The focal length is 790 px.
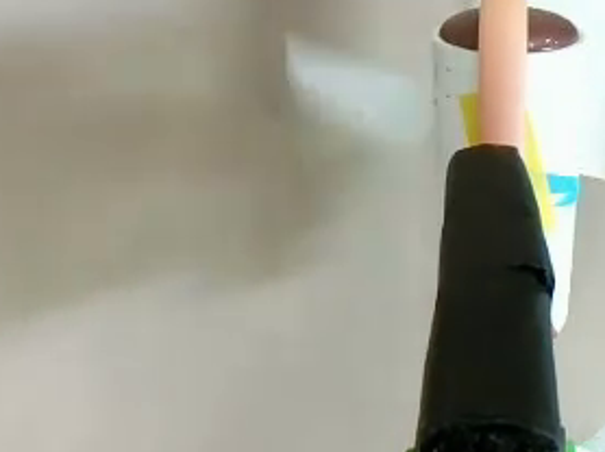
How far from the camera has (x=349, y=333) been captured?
0.360 m

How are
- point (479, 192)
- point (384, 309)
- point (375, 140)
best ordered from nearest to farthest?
point (479, 192) < point (375, 140) < point (384, 309)

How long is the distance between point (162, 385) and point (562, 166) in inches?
7.63

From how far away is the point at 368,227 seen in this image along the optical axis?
339mm

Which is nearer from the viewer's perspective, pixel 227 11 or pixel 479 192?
pixel 479 192

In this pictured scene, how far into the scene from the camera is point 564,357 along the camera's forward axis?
0.580m

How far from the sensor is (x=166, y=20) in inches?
8.97

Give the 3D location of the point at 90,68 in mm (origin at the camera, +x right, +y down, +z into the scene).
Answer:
(-61, -44, 217)

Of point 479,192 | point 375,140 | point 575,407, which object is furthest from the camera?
point 575,407

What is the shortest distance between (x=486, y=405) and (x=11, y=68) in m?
0.154

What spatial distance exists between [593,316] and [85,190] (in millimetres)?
474

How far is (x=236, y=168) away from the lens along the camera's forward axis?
0.273m

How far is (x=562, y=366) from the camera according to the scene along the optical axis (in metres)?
0.589

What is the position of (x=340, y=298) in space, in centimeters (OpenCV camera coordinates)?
(1.6, 3.2, 34.5)

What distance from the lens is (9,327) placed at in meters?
0.231

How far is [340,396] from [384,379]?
33 mm

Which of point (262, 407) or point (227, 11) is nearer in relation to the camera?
point (227, 11)

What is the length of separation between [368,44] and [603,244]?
333mm

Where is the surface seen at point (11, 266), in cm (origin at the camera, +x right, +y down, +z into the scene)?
(-8.7, 1.1, 22.4)

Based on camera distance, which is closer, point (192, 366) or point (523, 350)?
point (523, 350)

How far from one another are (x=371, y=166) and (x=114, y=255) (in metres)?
0.120

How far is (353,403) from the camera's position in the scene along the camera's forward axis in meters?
0.385

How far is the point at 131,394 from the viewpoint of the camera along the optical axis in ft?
0.910
